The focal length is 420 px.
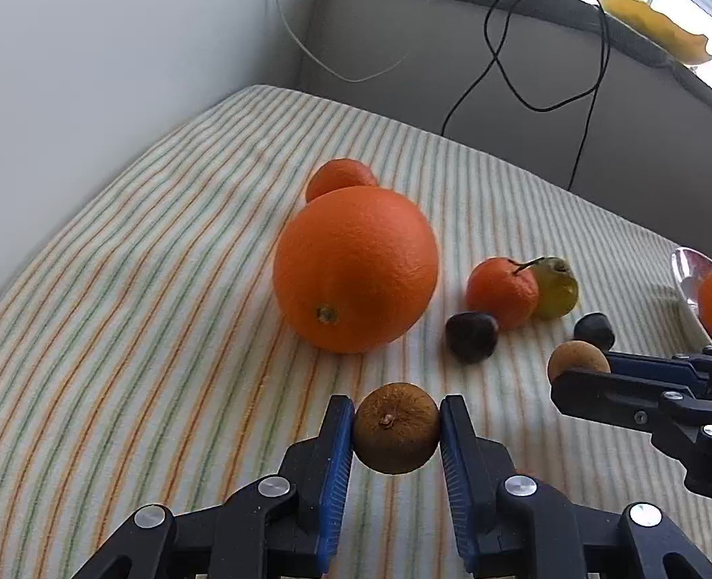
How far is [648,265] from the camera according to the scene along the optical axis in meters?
0.304

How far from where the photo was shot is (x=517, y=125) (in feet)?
1.688

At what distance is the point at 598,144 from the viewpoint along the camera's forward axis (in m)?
0.503

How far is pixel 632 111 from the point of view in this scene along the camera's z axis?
0.453 m

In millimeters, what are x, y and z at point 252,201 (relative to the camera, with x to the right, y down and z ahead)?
(-60, -50, 229)

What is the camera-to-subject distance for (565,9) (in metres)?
0.388

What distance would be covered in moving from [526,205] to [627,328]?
4.88 inches

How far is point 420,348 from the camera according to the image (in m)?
0.182

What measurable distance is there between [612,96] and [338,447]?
58.4 cm

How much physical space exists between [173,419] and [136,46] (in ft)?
0.681

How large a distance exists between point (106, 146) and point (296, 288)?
0.167 m

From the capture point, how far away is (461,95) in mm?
504

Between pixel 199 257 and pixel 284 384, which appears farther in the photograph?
pixel 199 257

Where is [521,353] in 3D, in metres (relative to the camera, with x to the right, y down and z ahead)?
(0.083, 0.032, 0.196)

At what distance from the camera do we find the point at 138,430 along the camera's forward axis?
0.413 feet

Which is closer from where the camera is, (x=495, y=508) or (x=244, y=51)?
(x=495, y=508)

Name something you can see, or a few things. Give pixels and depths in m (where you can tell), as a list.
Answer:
- worktop [67,327]: 0.145 m
- brown round fruit [397,435]: 0.107 m
- white wall [67,20]
- white wire [352,80]

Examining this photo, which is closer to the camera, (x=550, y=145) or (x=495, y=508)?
(x=495, y=508)
